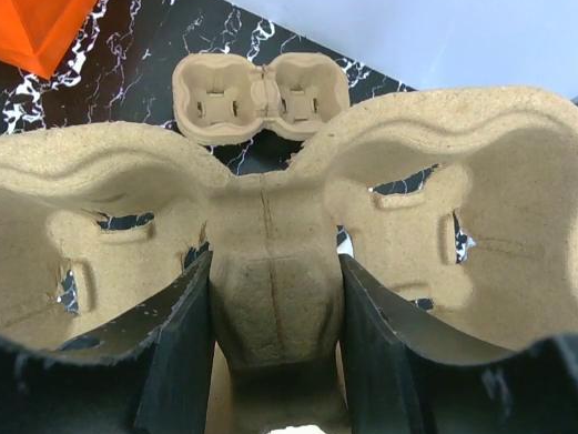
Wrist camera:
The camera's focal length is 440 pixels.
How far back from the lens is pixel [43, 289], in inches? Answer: 6.0 inches
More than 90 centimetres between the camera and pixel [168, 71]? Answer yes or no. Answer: no
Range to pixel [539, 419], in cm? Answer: 3.8 centimetres
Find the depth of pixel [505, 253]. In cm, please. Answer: 15.2 centimetres
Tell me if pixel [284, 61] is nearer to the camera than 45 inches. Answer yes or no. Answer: yes
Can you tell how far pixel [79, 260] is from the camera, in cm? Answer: 15.3 centimetres
